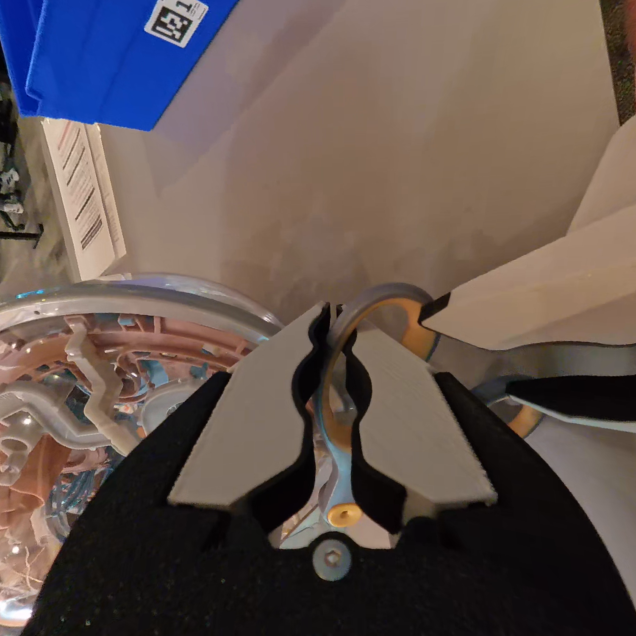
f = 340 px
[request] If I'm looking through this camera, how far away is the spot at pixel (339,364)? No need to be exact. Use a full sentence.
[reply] The z-distance from the camera to the spot at pixel (339,364) is 15 centimeters.
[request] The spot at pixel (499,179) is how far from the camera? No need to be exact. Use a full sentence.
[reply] The distance between the camera and the spot at pixel (499,179) comes out to 16 centimeters.
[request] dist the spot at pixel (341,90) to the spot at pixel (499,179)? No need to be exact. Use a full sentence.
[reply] Taking depth into account, the spot at pixel (341,90) and the spot at pixel (499,179) are 11 centimeters apart.
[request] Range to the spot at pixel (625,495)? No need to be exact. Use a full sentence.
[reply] From the viewpoint of this photo, the spot at pixel (625,495) is 13 centimeters away.
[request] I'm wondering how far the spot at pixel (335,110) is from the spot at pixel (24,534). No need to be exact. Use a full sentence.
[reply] Measured point to point, the spot at pixel (24,534) and the spot at pixel (335,110) are 28 centimeters apart.
